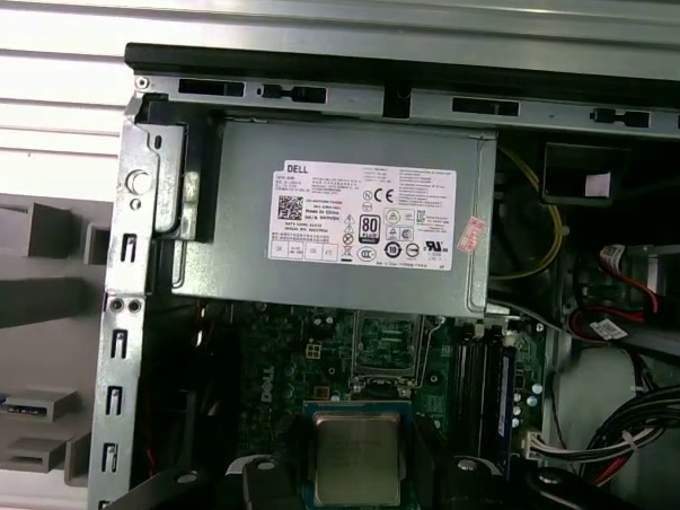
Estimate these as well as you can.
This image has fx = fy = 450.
Looking at this photo, what's the depth of the spot at pixel (x=133, y=348)? In meters, please. A rough figure will do. Number only. 0.17
How far back from the lens is the grey PSU at (x=344, y=216)? In meters, please. A rough figure will do. Number only. 0.19
How far from the camera would you say the cpu at (x=358, y=458) is? In meters, please. A rough figure will do. Number only. 0.15
Could you estimate how far the spot at pixel (x=175, y=158) is from the camera? In meters, please. A rough figure will do. Number only. 0.18
Can you measure the spot at pixel (x=175, y=158) to the grey PSU at (x=344, y=216)? In meters, please. A rough figure will do. Number only. 0.07
What depth does the camera see the spot at pixel (x=432, y=196) at? In meters, please. A rough figure will do. Number only. 0.19
Which is more close to camera, the spot at pixel (x=505, y=321) or the spot at pixel (x=227, y=219)? spot at pixel (x=227, y=219)
The spot at pixel (x=306, y=165) is how far from the camera? In meters, please. A rough figure will do. Number only. 0.19
